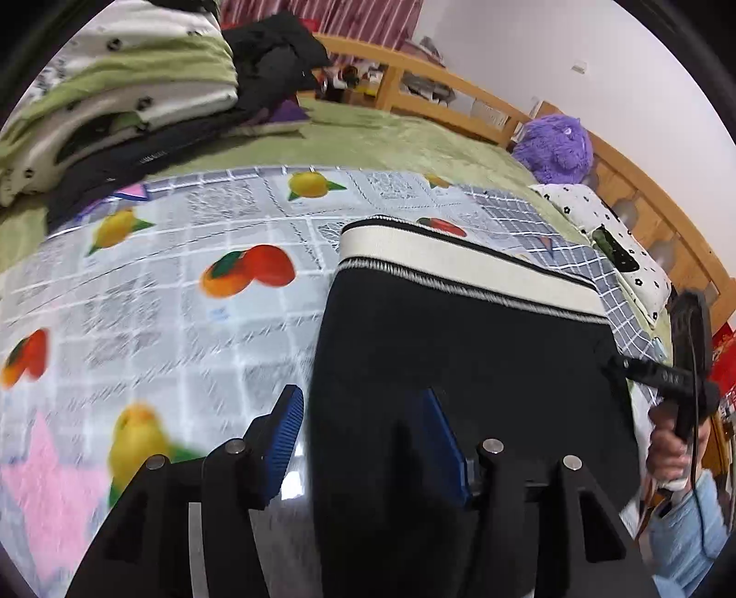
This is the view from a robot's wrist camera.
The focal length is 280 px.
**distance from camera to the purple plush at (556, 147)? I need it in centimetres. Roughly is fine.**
82

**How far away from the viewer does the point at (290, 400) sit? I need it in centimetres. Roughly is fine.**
11

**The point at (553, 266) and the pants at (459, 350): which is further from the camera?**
point at (553, 266)

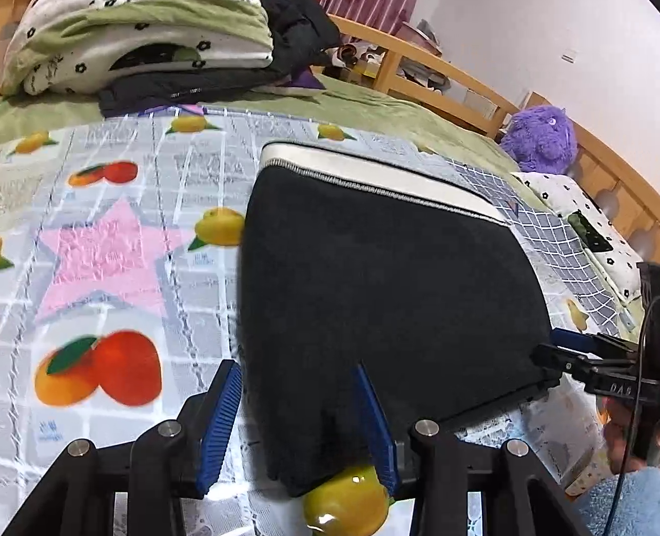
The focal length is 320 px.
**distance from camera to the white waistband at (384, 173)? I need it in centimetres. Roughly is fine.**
33

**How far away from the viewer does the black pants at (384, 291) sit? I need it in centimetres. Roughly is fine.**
22

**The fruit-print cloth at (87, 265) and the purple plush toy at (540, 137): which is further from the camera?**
purple plush toy

